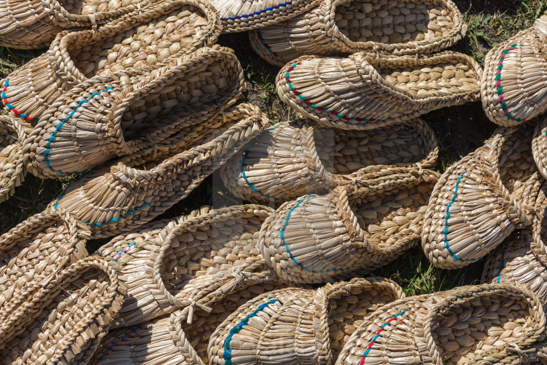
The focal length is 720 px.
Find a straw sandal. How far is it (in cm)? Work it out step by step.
Position in the image: (133, 113)
Edges: (26, 154), (241, 69)
Apparent size = sqrt((241 - 26)^2 + (154 - 69)^2) = 231 px
Physical size ≈ 26.5 cm
Depth = focal length * physical size / apparent size = 720 * 26.5 / 231 = 82.6 cm
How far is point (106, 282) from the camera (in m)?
0.80
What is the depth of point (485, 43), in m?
0.93
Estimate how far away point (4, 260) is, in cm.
83.5
